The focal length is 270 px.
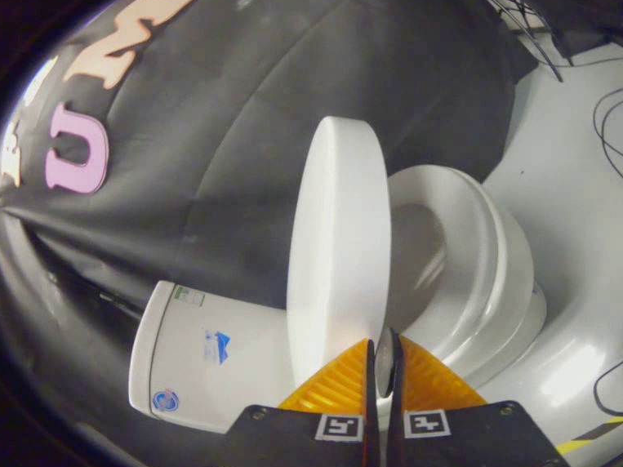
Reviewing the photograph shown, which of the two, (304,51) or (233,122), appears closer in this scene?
(304,51)

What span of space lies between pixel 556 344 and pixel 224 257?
927 millimetres

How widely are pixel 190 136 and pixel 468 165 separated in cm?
77.7

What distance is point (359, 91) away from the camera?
1.722 ft

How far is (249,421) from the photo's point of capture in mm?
65

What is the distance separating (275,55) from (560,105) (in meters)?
0.86

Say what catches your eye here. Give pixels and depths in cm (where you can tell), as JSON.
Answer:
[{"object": "tank", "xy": [202, 353], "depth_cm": 40.9}, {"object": "seat", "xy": [481, 264]}, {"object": "lid", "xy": [336, 246]}]

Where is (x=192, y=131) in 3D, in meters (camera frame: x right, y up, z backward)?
(-0.308, 0.278, -0.565)

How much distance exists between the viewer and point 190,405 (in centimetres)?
30.1

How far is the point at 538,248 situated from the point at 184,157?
3.043 feet

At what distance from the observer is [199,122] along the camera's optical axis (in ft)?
1.81

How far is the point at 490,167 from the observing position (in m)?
0.69

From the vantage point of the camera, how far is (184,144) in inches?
22.95

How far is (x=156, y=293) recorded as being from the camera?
48.4cm

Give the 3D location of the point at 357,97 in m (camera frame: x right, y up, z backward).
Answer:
(0.084, 0.358, -0.535)

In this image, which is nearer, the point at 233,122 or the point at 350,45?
the point at 350,45

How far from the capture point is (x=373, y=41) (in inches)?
17.31
